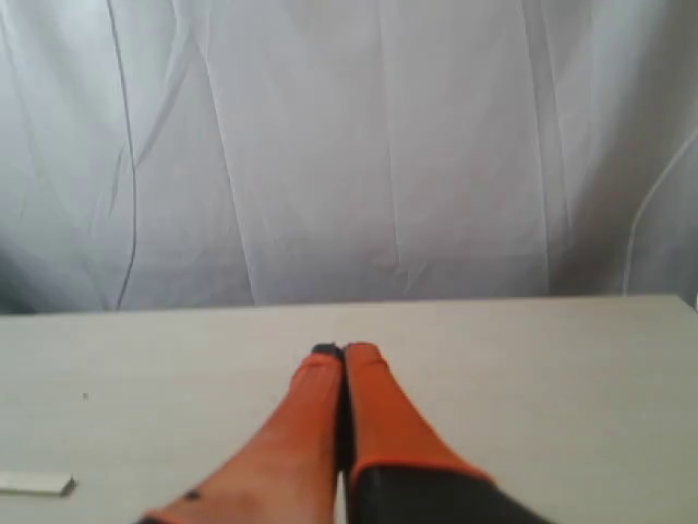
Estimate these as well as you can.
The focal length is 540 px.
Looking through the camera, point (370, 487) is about 2.7 in away.
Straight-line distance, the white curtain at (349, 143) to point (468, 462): 18.0 in.
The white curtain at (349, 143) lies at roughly 30.1 in from the camera.
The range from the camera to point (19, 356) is 26.6 in.
